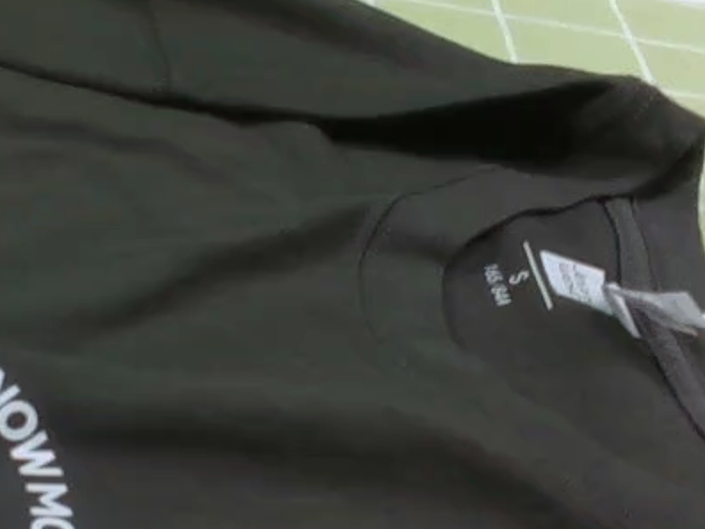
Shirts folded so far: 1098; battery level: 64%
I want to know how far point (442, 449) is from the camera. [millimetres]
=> Approximately 371 mm.
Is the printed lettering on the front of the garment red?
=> No, it's white.
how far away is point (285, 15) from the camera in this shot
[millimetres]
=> Approximately 523 mm.
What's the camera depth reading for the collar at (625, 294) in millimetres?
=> Approximately 444 mm.
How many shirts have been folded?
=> 1098 shirts
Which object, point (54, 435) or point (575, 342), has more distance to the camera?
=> Point (575, 342).
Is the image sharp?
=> No, the image looks somewhat soft and blurry.
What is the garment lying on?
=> It is lying on a light green surface with white grid lines.
